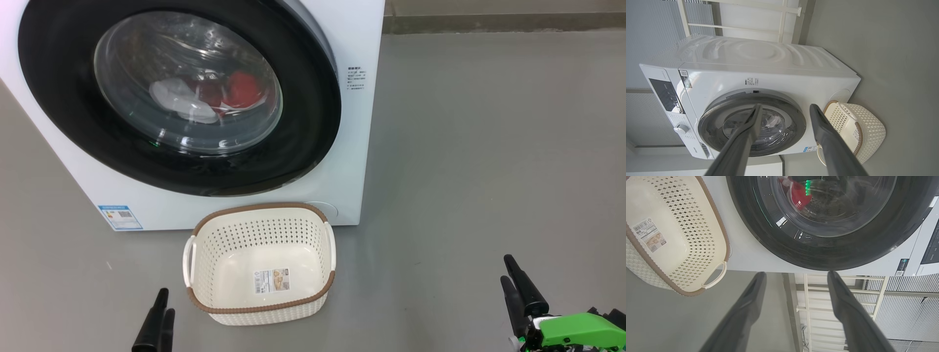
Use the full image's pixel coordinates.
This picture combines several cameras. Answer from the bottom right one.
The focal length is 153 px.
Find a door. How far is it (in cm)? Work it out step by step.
Location: (746, 204)
Endpoints: (735, 205), (928, 205)
Apparent size = 928 − 735 = 193 px
Actual size ≈ 43.6 cm
Depth = focal length × actual size / apparent size = 153 × 43.6 / 193 = 34.6 cm
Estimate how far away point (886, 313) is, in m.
1.859
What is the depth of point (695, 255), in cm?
49.1
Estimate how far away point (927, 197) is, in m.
0.296
